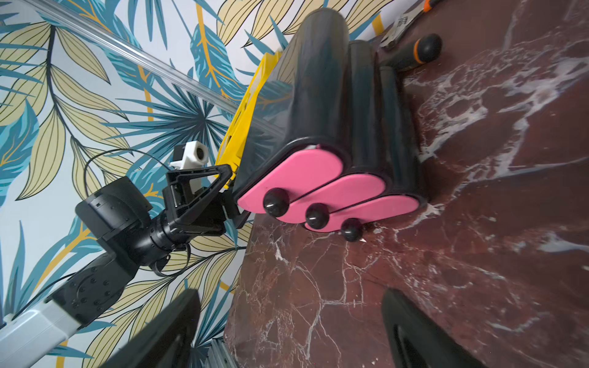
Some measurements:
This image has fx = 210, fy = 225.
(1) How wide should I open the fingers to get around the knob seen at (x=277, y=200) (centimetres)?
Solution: 2.8 cm
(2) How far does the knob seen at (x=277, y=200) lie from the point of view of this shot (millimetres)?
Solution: 217 mm
